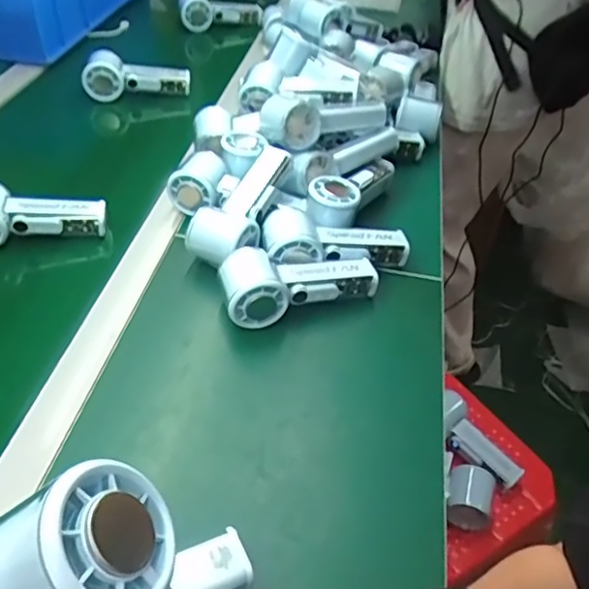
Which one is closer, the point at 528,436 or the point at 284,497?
the point at 284,497

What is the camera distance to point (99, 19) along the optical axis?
1.128m

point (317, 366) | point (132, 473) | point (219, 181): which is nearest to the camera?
point (132, 473)

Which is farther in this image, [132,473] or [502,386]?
[502,386]

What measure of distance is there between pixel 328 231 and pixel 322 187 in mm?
56

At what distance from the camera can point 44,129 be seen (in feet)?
4.241

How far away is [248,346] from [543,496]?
19.64 inches

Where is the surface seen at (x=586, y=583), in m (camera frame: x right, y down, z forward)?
(0.184, 0.182, 0.373)

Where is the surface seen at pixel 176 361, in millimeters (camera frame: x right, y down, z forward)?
(-106, 61, 535)

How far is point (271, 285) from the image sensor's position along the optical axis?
21.19 inches

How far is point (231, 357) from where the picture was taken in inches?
21.49

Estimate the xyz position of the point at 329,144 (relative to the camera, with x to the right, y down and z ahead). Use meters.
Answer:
(0.046, -0.194, 0.767)

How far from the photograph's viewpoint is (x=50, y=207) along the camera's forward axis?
0.651 metres

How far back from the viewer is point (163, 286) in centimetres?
59.7

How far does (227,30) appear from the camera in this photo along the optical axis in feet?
3.972

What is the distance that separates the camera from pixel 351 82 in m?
0.820

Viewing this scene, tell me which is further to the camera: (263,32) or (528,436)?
(528,436)

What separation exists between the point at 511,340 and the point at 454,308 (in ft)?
1.390

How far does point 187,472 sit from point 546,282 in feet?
4.877

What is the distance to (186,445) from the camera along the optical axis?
1.548 ft

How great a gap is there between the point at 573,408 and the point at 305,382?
3.957 ft

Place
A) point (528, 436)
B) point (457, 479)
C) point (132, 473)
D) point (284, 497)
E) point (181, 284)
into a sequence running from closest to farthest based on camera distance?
point (132, 473)
point (284, 497)
point (181, 284)
point (457, 479)
point (528, 436)

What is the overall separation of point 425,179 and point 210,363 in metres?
0.481
